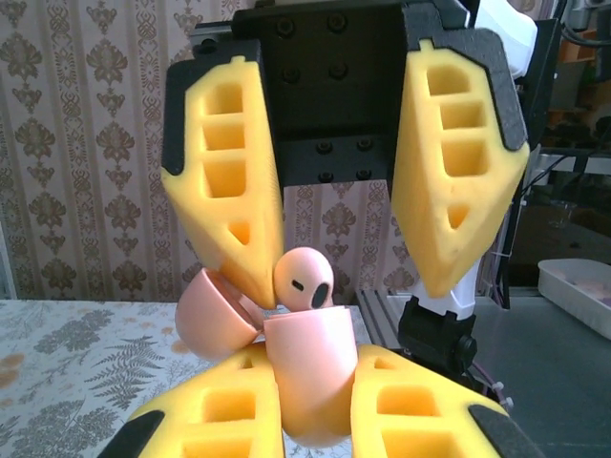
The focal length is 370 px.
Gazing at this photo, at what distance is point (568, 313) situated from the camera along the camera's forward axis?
2.456 ft

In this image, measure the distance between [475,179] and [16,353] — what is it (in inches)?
27.20

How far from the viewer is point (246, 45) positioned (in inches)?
4.40

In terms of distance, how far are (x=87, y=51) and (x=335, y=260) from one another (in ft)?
1.915

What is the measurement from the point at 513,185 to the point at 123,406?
528mm

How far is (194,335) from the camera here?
0.087 metres

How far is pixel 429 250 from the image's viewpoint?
0.289 ft

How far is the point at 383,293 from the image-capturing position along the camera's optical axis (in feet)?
2.583

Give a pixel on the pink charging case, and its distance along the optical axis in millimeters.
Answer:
(310, 385), 74 millimeters

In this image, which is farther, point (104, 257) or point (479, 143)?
point (104, 257)

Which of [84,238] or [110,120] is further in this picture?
[84,238]

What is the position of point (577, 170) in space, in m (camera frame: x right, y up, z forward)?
(0.508, 0.112, 0.696)

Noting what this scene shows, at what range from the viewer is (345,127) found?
5.60 inches

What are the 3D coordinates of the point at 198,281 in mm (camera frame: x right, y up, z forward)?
(-26, -12, 86)

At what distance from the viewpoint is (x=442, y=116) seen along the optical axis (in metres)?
0.095

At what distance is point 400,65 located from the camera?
0.122 metres

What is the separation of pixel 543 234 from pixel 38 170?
42.35 inches

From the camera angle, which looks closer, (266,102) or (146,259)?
(266,102)

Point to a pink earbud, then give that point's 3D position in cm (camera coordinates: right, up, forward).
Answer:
[304, 279], at (-0.1, -1.1, 8.5)
